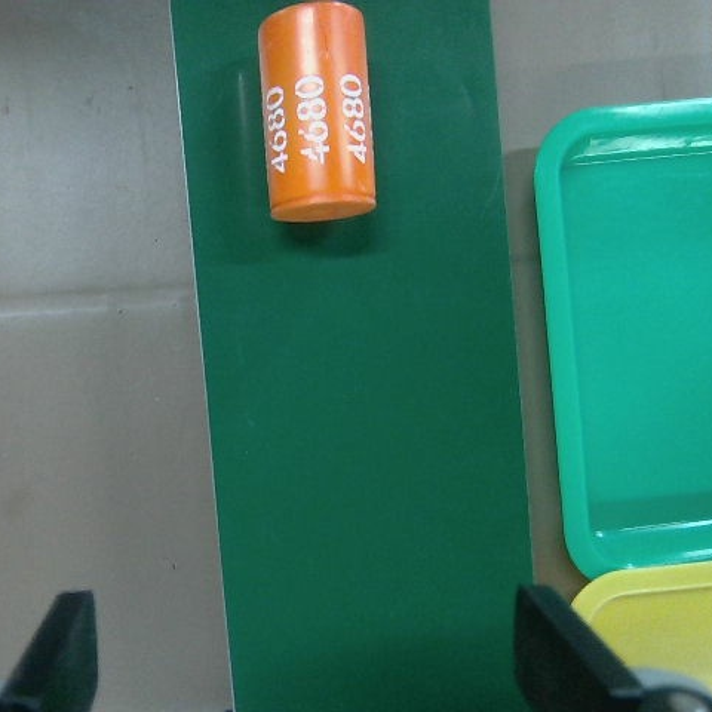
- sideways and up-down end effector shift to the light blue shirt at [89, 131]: Light blue shirt not visible.
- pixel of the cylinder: [319, 111]
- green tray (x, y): [648, 343]
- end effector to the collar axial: Collar not visible.
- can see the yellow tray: YES.
